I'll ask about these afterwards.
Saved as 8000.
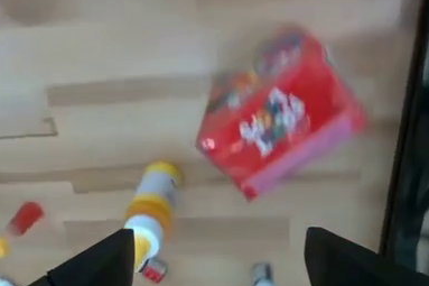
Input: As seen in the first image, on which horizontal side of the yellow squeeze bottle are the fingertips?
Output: right
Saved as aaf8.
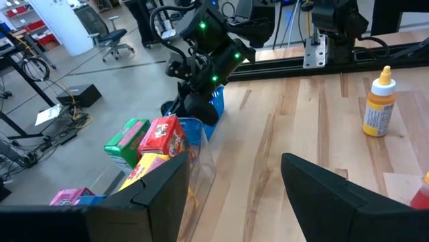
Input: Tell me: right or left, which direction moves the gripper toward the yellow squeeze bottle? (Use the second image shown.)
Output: right
